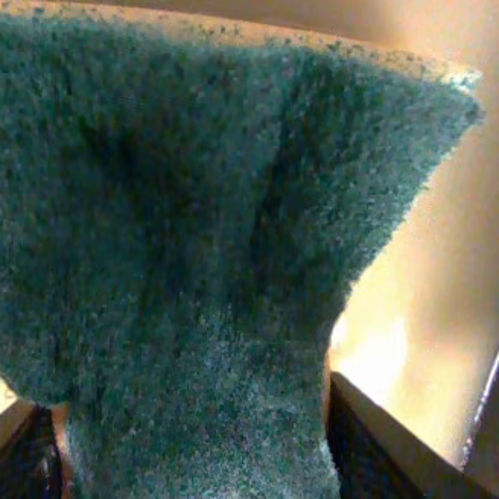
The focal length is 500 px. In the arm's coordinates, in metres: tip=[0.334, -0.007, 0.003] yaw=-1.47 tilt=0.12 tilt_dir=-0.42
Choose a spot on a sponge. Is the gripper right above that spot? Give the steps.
Sponge: pixel (163, 225)
Going straight down, the gripper lands at: (191, 373)
Offset right in the image ≈ -0.005 m
Offset up in the image ≈ 0.042 m
Image right, in the arm's axes = (cos(yaw), sin(yaw)) = (cos(-1.47), sin(-1.47)) = (0.101, -0.995)
Image up, in the arm's axes = (-sin(yaw), cos(yaw)) = (0.995, 0.101)
Move = offset right × image right + offset up × image up = -0.005 × (0.101, -0.995) + 0.042 × (0.995, 0.101) = (0.041, 0.009) m
Target = tip + move = (0.334, -0.007) + (0.041, 0.009) = (0.375, 0.002) m
Length of the move = √(0.041² + 0.009²) = 0.042 m
Lined up (within 0.02 m)? 0.042 ≥ 0.02, so no
